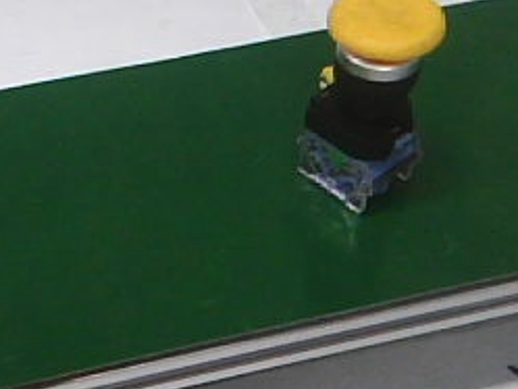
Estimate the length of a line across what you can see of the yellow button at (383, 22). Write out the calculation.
True size ~ 3.5 cm
Endpoints: (329, 22), (444, 22)
Apparent size = 444 - 329 = 115 px
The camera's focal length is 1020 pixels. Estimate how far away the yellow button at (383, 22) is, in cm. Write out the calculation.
Distance from the camera = focal length * true size / apparent size = 1020 * 3.5 / 115 = 31.0 cm
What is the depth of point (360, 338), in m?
0.358
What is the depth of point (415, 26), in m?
0.323
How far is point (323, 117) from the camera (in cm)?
36.2
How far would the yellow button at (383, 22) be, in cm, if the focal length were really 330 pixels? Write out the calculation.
Distance from the camera = focal length * true size / apparent size = 330 * 3.5 / 115 = 10.0 cm
